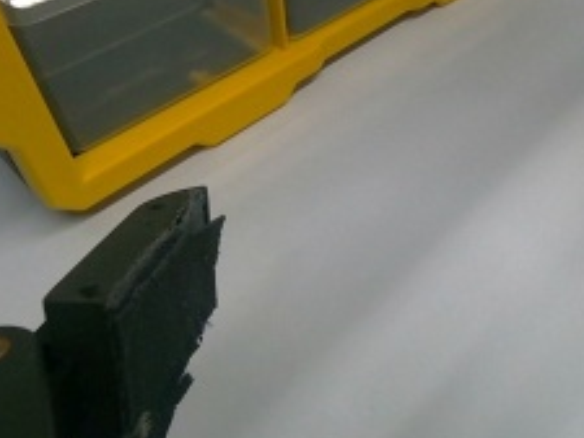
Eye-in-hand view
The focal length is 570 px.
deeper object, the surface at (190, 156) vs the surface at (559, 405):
The surface at (190, 156).
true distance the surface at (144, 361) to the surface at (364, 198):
8in.
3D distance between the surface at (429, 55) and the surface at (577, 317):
7in.
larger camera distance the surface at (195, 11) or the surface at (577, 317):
The surface at (195, 11).
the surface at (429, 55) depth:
13in.
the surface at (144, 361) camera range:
3in.
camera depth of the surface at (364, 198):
10in.
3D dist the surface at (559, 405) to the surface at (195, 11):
9in.
